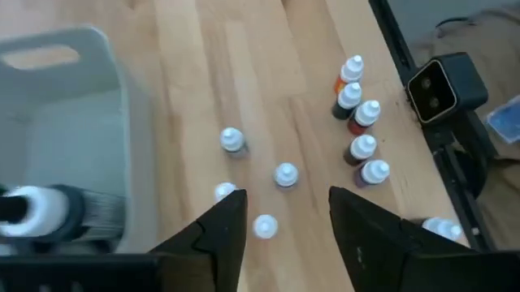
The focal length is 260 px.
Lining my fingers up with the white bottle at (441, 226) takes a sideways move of 11 cm right.
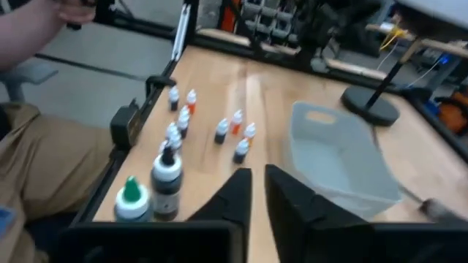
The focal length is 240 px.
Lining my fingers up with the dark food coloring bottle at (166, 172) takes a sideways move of 8 cm left.
